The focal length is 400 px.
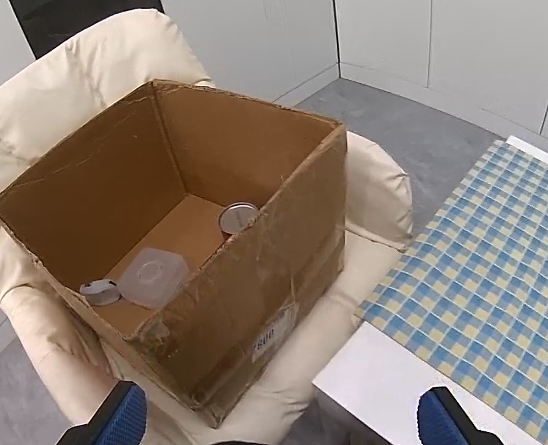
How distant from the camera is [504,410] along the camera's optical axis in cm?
31.7

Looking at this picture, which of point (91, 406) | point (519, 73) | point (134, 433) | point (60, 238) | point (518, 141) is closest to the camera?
point (134, 433)

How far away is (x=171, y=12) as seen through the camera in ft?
3.291

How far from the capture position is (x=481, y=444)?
7.3 cm

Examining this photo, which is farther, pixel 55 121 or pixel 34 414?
pixel 34 414

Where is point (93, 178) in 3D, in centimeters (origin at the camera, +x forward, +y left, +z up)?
(49.1, 23.7, 6.3)

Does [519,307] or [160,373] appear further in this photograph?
[519,307]

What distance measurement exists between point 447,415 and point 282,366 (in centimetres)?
37.8

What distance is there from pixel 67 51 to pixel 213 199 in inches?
13.62

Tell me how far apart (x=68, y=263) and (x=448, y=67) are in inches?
53.47

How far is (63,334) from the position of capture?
396 millimetres

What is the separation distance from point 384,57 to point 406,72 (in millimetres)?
108

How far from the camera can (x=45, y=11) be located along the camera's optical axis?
0.741 m

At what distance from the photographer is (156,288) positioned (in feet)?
1.619

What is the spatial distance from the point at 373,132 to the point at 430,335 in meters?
1.112

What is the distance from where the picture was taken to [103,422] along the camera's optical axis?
82mm

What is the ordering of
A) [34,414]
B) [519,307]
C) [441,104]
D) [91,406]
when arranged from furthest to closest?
1. [441,104]
2. [34,414]
3. [519,307]
4. [91,406]

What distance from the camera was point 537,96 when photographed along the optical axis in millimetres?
1085

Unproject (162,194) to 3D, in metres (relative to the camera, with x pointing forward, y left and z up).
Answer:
(0.606, 0.172, 0.046)

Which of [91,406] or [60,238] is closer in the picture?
[91,406]

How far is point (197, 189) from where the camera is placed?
24.71 inches

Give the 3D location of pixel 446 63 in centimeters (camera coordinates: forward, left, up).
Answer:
(128.4, -61.2, 59.8)

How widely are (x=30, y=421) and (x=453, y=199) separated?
1106 mm
